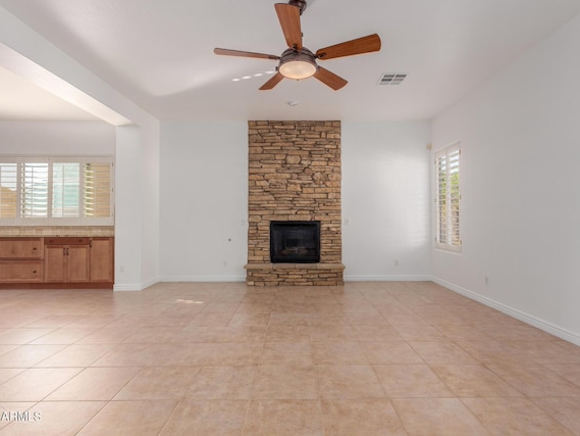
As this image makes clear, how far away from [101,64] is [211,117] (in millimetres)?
2294

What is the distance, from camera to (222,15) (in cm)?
307

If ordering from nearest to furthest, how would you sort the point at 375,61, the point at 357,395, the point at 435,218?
the point at 357,395 < the point at 375,61 < the point at 435,218

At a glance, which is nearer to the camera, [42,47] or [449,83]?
[42,47]

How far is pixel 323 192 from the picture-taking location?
638cm

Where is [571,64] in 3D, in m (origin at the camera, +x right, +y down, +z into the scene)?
(2.71, -1.47, 3.13)

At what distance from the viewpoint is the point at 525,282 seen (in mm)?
3758

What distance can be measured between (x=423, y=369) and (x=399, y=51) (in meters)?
3.26

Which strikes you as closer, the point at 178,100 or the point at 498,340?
the point at 498,340

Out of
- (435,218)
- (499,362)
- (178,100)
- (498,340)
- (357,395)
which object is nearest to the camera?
(357,395)

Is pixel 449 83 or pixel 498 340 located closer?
pixel 498 340

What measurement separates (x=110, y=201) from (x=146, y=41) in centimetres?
357

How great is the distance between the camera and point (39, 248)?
19.1 feet

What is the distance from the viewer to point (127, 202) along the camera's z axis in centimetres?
567

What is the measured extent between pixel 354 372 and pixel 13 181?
22.9 feet

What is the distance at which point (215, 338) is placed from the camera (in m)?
3.35

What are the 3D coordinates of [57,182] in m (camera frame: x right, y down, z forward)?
(-4.32, -0.66, 6.21)

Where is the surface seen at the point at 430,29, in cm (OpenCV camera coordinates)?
(140, -187, 326)

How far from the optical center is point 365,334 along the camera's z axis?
3422 mm

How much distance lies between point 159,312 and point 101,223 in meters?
2.84

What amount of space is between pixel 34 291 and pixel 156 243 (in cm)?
210

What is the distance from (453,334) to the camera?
3.41m

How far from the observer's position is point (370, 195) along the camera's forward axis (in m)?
6.41
